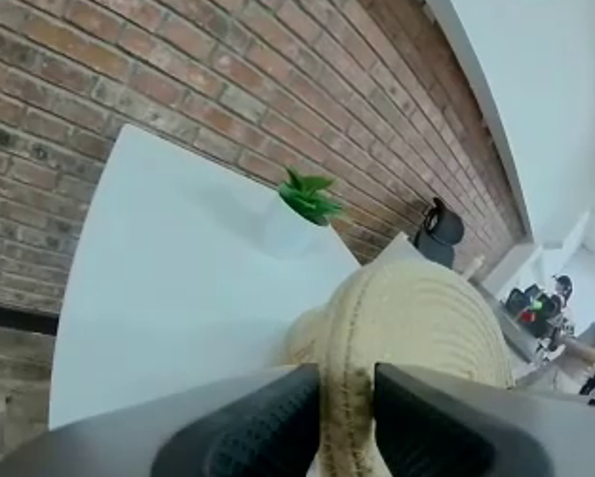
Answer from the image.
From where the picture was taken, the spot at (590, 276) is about 244 cm away.
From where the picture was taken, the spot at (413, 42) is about 71 cm away.
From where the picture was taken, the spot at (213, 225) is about 48 cm away.
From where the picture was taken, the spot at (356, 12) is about 60 cm away.
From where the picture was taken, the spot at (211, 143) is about 69 cm away.
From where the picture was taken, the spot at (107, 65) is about 49 cm away.
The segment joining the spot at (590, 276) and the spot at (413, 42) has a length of 381 cm.
